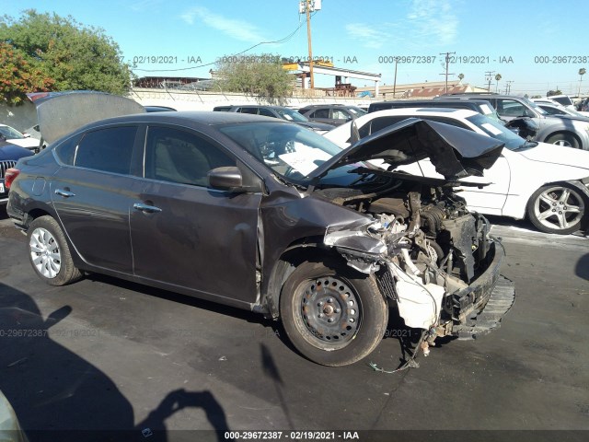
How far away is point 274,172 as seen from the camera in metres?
3.64

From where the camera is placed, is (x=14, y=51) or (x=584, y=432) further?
(x=14, y=51)

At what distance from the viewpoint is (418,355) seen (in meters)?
3.61

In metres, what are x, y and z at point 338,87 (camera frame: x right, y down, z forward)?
(4.64, -14.11, 49.69)

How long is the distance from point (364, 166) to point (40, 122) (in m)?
5.04

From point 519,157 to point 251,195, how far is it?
4.82 m

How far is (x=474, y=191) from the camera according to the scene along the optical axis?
6.84m

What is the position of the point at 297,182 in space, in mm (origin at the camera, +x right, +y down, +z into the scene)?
(25, -295, 3613)

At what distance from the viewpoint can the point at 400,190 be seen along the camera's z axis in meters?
3.81

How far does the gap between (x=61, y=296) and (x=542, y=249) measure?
19.2ft

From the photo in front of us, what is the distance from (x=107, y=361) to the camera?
362 centimetres

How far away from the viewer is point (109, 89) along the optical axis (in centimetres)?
2412

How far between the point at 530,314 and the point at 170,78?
53227 millimetres

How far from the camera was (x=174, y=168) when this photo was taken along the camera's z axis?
158 inches

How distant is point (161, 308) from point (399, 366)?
235 cm

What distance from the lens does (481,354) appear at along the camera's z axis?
365cm

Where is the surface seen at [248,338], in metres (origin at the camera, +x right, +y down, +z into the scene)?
(-0.39, 0.99, 3.94)

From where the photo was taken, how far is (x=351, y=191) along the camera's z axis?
3.69m

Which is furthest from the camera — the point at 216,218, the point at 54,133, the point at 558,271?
the point at 54,133

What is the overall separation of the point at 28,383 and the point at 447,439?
286cm

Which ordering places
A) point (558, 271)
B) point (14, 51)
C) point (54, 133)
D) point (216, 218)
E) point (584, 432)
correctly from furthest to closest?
point (14, 51)
point (54, 133)
point (558, 271)
point (216, 218)
point (584, 432)

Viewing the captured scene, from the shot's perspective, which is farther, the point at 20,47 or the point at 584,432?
the point at 20,47

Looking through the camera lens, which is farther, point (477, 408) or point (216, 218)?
point (216, 218)
